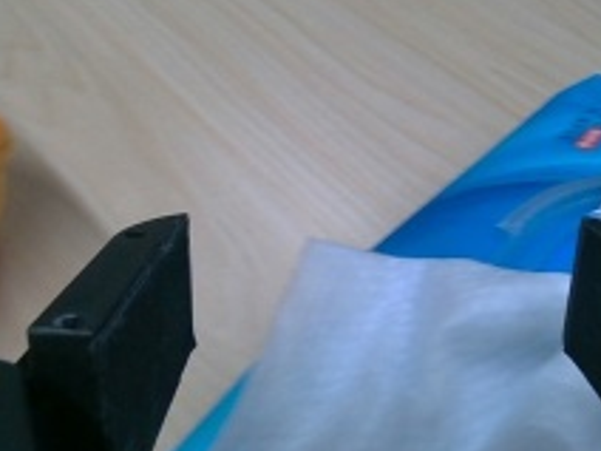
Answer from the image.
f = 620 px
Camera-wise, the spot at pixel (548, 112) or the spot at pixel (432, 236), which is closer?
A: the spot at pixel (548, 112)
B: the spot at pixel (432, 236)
B
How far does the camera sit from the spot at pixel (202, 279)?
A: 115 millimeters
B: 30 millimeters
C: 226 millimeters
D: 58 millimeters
C
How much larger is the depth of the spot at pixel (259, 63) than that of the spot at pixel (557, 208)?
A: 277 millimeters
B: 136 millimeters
B
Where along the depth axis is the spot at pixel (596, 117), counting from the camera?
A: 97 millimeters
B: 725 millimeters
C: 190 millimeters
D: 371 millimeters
C
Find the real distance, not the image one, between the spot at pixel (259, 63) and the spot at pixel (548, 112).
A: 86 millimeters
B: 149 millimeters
B
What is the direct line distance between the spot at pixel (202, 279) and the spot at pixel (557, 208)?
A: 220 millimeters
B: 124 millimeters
B
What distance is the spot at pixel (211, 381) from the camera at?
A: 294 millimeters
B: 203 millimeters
B
